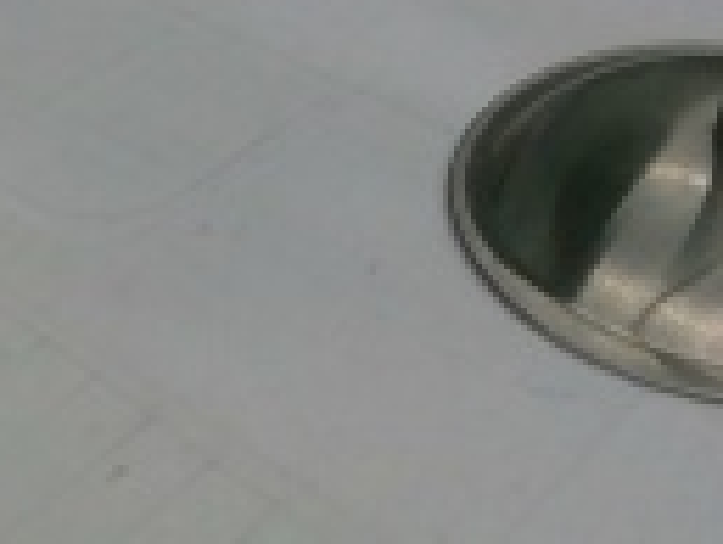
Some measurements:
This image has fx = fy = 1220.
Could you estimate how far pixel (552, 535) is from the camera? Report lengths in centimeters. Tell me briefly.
In camera coordinates, pixel (552, 535) has a depth of 25.2 cm.
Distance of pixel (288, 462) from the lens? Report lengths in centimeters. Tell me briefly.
Measured from the camera, pixel (288, 462) is 26.5 cm away.
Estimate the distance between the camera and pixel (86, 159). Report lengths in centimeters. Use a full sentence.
As far as I can tell, pixel (86, 159) is 34.9 cm from the camera.
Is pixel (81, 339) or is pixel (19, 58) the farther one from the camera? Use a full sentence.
Of the pair pixel (81, 339) and pixel (19, 58), the one farther out is pixel (19, 58).
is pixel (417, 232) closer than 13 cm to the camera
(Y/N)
N
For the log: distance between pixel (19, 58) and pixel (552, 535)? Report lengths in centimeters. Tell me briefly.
Pixel (19, 58) and pixel (552, 535) sit about 23.9 cm from each other.
